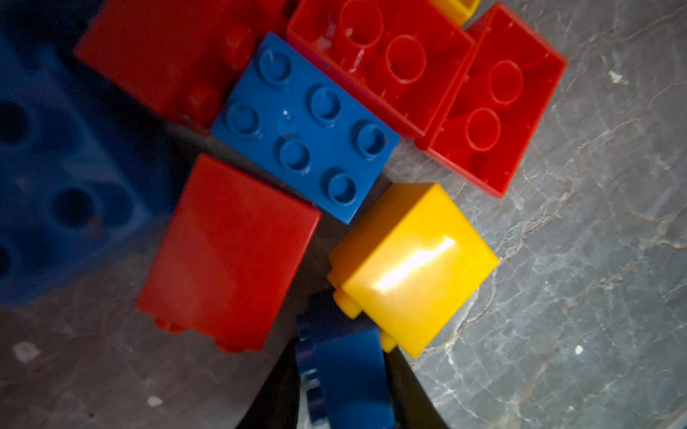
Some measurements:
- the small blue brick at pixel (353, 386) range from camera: 7.0cm
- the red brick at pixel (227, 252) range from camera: 5.9cm
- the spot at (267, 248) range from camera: 6.1cm
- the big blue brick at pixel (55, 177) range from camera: 4.5cm
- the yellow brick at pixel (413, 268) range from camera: 6.9cm
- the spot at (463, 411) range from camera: 11.5cm
